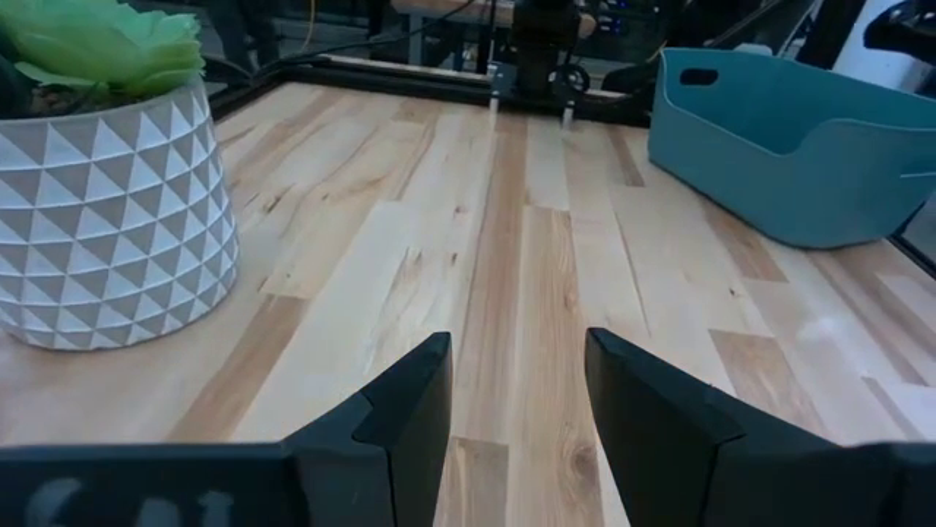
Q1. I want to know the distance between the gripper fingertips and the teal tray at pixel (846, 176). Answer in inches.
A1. My estimate: 16.0 in.

